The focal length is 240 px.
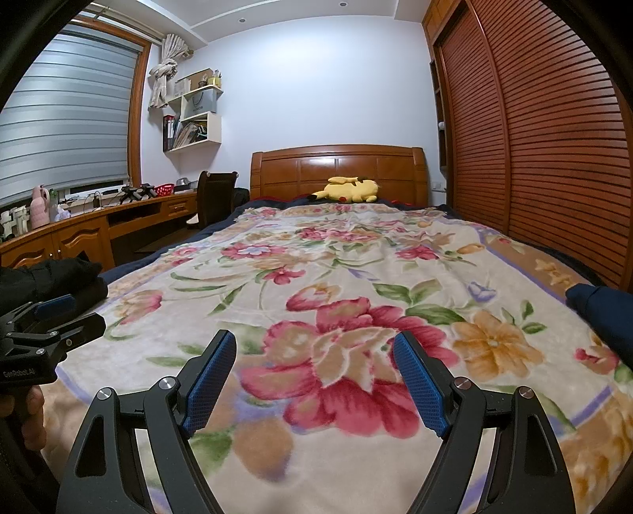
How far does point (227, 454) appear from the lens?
153mm

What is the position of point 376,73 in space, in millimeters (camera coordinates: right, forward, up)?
(510, 1498, 1615)

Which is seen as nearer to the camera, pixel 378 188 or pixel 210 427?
pixel 210 427

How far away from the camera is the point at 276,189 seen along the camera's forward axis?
184.4cm

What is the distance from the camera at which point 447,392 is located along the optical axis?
6.6 cm

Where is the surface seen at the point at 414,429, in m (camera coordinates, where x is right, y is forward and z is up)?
(0.088, 0.170, -0.139)

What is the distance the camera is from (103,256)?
949 millimetres

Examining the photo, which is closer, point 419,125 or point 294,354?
point 294,354

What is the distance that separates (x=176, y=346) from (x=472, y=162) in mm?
1494

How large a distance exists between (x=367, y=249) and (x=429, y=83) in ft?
6.01

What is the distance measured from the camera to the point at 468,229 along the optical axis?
0.70 metres

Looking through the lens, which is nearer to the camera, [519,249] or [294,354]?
[294,354]

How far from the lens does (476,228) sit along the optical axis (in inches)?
27.13

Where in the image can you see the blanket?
(336, 276)

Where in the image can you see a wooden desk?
(79,233)

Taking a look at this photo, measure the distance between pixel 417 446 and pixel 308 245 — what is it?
0.70m

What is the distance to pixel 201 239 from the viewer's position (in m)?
1.05

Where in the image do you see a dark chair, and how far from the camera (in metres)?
[214,193], 1.369 metres

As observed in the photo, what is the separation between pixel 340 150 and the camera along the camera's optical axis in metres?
1.74

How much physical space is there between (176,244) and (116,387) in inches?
34.34
